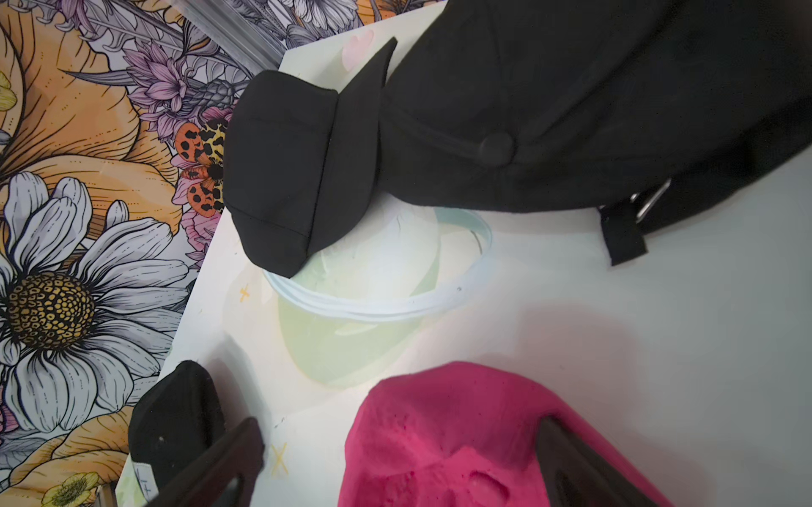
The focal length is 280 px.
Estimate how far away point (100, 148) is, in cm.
36.0
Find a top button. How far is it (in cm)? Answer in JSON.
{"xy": [497, 146], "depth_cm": 13.6}
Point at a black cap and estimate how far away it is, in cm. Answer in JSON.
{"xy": [303, 131], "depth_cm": 25.4}
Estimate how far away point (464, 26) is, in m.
0.143
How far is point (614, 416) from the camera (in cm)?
13.8
